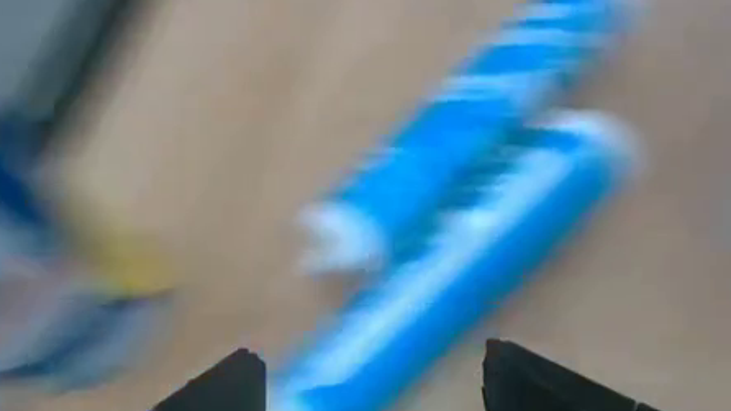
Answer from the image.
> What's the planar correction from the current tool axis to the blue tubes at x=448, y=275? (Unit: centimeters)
4.6 right, 3.1 down
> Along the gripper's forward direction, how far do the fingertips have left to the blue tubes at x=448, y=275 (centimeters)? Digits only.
12.6
